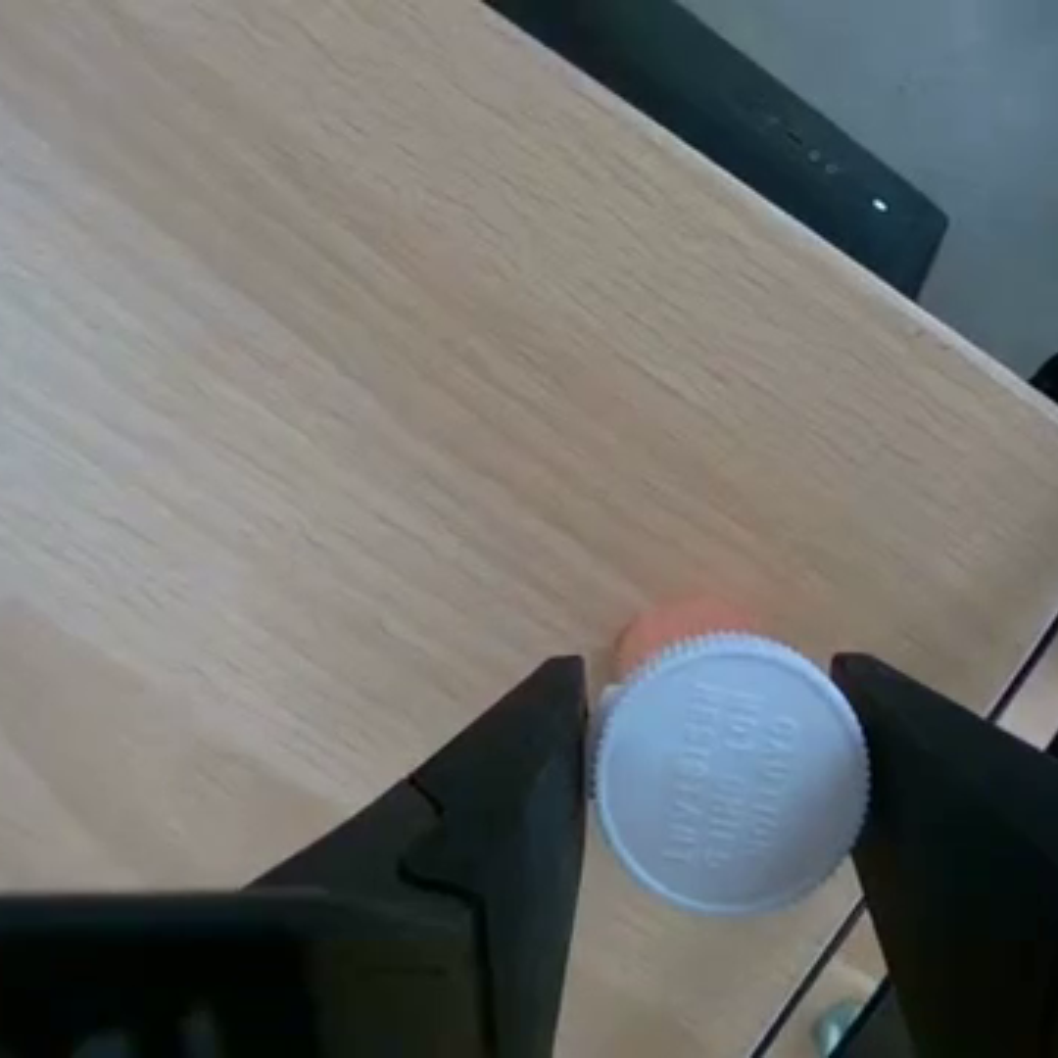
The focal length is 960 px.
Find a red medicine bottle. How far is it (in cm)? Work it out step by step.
Position in the image: (724, 762)
Opposite edges: (595, 756), (868, 756)
Span in the image = 868 − 595 = 273 px
Physical span ≈ 2.5 cm
Depth = focal length × physical span / span in the image = 960 × 2.5 / 273 = 8.8 cm
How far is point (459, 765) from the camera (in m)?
0.08
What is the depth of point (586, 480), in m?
0.15
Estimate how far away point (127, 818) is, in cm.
14.7
